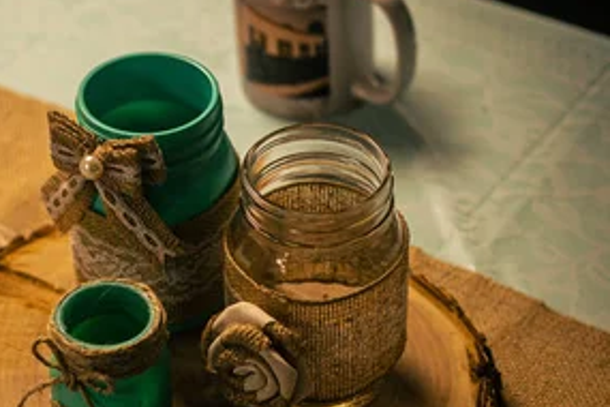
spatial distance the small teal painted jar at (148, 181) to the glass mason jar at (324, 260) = 9.0 centimeters
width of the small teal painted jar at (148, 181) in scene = 9.3 centimeters
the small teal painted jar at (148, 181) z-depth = 108.0 centimeters
